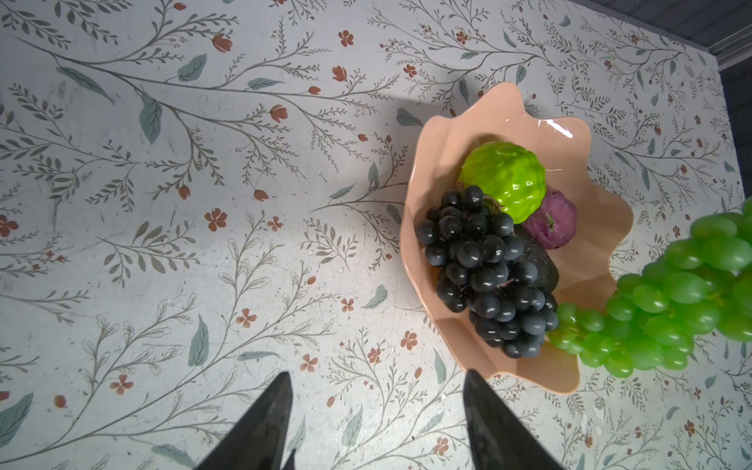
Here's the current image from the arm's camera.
to get centred horizontally in the frame, the bumpy lime-green fruit near (x=505, y=169) needs to go left.
Considering only the image's vertical axis, the way the purple fruit near (x=552, y=222) lies from the peach-pink fruit bowl near (x=497, y=120) is down.
To reach the horizontal middle of the picture, the purple fruit near (x=552, y=222) must slide left.
